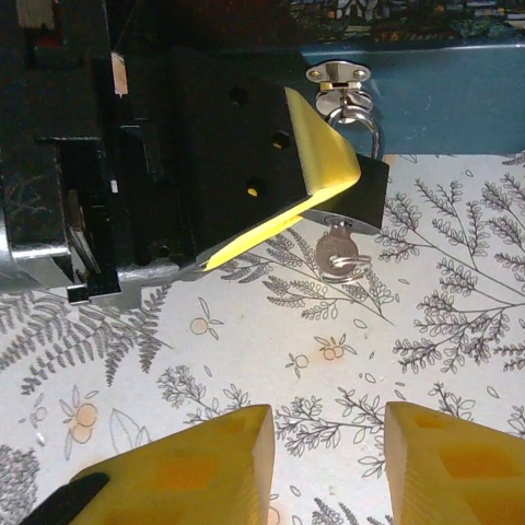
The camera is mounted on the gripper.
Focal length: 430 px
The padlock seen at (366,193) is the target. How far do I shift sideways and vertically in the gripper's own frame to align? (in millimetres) Right: 15 millimetres / up: 28 millimetres.
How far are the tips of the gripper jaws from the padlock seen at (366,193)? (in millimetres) About 90 millimetres.
